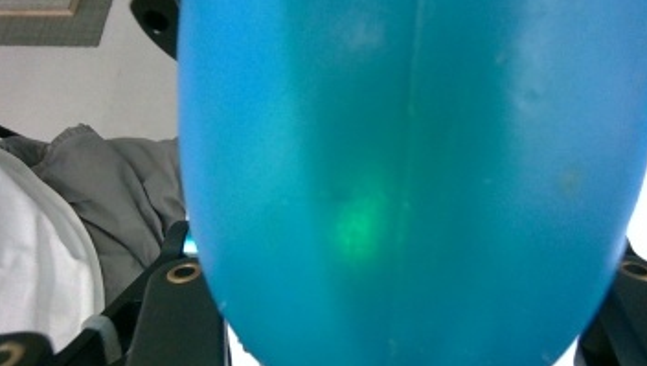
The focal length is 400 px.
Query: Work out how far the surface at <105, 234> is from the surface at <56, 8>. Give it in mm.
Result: 2407 mm
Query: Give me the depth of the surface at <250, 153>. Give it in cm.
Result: 5.1 cm
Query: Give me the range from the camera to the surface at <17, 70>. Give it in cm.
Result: 188.9 cm
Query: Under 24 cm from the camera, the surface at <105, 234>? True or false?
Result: false
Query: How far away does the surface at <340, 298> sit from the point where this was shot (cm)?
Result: 5.2 cm
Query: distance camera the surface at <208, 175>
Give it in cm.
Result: 5.6 cm
